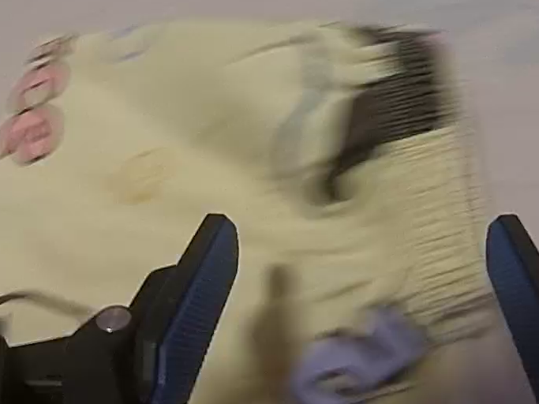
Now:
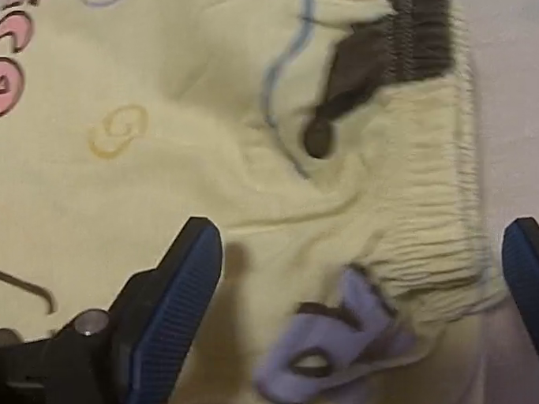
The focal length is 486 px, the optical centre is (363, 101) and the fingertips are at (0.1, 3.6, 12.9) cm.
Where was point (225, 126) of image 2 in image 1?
[245, 174]
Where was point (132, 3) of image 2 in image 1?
[153, 57]
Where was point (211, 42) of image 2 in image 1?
[229, 97]
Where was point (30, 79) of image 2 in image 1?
[61, 128]
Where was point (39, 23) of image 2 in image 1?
[66, 75]
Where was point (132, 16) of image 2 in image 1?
[153, 69]
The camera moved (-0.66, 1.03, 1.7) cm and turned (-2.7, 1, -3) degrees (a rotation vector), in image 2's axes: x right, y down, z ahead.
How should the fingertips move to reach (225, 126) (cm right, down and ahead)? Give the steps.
Match in image 1: (245, 174)
Lens distortion: too large to triangulate
Estimated depth ≈ 15.2 cm
Right of the camera = (x - centre x) × depth / focal length = (225 - 363) × 15.2 / 486 = -4.3 cm
Down from the camera = (y - centre y) × depth / focal length = (126 - 101) × 15.2 / 486 = 0.8 cm
From the fingertips = (right, down, depth) - fingertips = (-4.3, 0.8, 15.2) - (0.1, 3.6, 12.9) = (-4.4, -2.8, 2.3) cm
Is that point where the fingertips would close? no
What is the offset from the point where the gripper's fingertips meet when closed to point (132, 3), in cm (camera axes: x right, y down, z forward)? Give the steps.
Match in image 1: (153, 57)
Lens distortion: too large to triangulate
Estimated depth ≈ 18.0 cm
Right of the camera ≈ -9.5 cm
Down from the camera ≈ -4.0 cm
From the fingertips = (right, down, depth) - fingertips = (-9.5, -4.0, 18.0) - (0.1, 3.6, 12.9) = (-9.6, -7.6, 5.1) cm
Is that point where the fingertips would close? no
